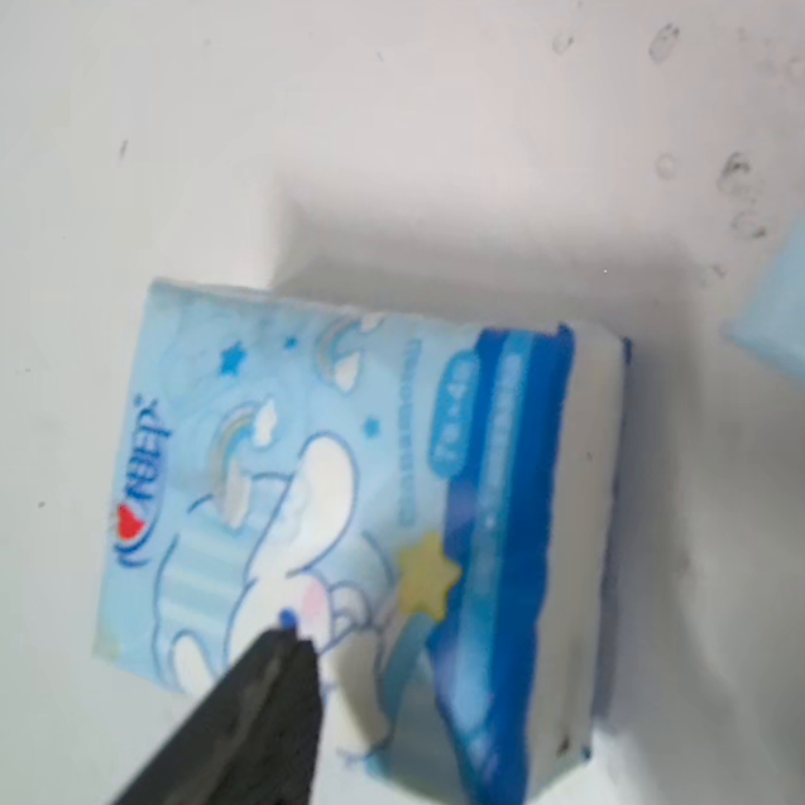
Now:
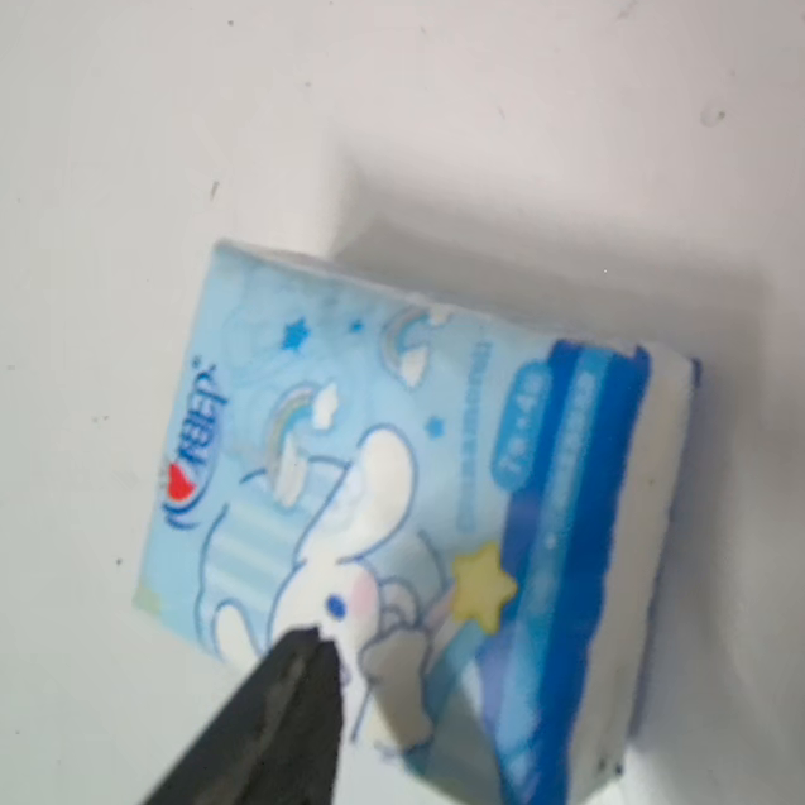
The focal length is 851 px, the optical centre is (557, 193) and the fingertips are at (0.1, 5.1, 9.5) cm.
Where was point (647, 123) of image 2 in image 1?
[507, 56]
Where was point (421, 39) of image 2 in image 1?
out of view
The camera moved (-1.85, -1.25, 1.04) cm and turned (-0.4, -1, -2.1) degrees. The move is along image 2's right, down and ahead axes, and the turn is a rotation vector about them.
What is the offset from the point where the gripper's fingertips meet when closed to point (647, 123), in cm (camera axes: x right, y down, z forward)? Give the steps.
Match in image 1: (507, 56)
Lens distortion: small
Corrected for the turn = (507, 56) rotated by (0.4, 1, 2.1) degrees = (527, 49)
Shift in x = 527 - 647 = -120 px
Pixels from centre = 527 - 557 = -30 px
Depth = (focal length · move right - pixels from centre · move ahead) / shift = (851 · (-1.85) - (-30) · 1.04) / (-120) = (-1574.35 - (-31.2)) / (-120) = -1543.15 / (-120) = 12.9 cm
Right of the camera = (x - centre x) · depth / focal length = (647 - 557) · 12.9 / 851 = 1.4 cm
Down from the camera = (y - centre y) · depth / focal length = (123 - 193) · 12.9 / 851 = -1.1 cm
Offset = (right, down, depth) - fingertips = (1.4, -1.1, 12.9) - (0.1, 5.1, 9.5) = (1.3, -6.2, 3.4) cm
Between the fingers? no
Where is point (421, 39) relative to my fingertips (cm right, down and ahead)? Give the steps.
Match in image 1: out of view, so can't triangulate
Depth by eye ≈ 14.6 cm
Right of the camera = (x - centre x) · depth / focal length = (421 - 557) · 14.6 / 851 = -2.3 cm
Down from the camera = (y - centre y) · depth / focal length = (39 - 193) · 14.6 / 851 = -2.6 cm
Offset = (right, down, depth) - fingertips = (-2.3, -2.6, 14.6) - (0.1, 5.1, 9.5) = (-2.4, -7.7, 5.1) cm
Between the fingers? no
